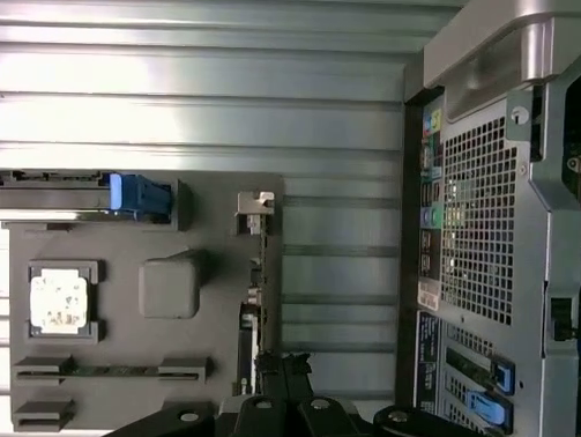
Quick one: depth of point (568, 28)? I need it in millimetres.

218

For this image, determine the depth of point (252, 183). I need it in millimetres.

364

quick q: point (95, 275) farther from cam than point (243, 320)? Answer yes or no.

yes

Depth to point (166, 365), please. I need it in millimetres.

333

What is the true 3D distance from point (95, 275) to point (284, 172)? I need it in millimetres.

169

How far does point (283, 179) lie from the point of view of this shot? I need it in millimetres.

370

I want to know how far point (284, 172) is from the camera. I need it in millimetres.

370

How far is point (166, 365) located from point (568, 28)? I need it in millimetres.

317

